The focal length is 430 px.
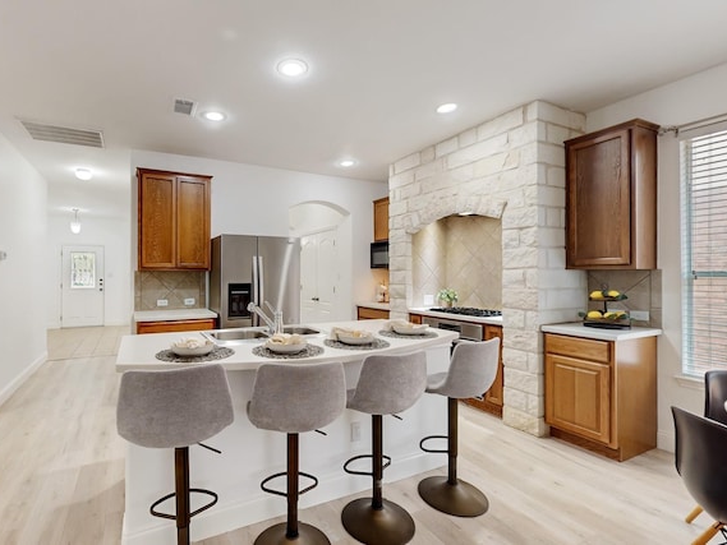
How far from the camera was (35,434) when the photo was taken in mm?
3562

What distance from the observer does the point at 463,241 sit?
4.90 m

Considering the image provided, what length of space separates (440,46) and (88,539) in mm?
3334

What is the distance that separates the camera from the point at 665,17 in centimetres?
230

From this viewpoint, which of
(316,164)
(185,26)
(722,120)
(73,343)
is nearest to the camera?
(185,26)

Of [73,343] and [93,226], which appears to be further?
[93,226]

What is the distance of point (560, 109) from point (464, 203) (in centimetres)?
113

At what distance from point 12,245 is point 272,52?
4.02 meters

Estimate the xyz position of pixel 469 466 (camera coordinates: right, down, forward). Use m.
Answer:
(0.73, 1.33, 2.90)

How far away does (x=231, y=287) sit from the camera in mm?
4485

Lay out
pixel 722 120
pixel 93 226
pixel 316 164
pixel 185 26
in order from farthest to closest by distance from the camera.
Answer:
pixel 93 226, pixel 316 164, pixel 722 120, pixel 185 26

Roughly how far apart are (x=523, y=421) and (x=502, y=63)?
2.77 meters

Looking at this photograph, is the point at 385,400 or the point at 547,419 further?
the point at 547,419

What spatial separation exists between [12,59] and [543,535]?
4.20 m

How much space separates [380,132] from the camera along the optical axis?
4.16 metres

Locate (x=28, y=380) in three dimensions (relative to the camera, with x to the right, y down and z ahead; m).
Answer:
(-4.09, 1.33, 5.27)

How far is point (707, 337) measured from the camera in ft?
9.70

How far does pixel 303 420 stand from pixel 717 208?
3.11m

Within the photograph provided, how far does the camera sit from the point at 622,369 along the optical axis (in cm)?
296

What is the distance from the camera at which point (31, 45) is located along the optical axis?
259cm

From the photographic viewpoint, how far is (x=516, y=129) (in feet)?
11.7

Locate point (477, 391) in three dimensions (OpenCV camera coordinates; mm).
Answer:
(651, 680, 2421)

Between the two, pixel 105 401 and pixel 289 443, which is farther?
pixel 105 401
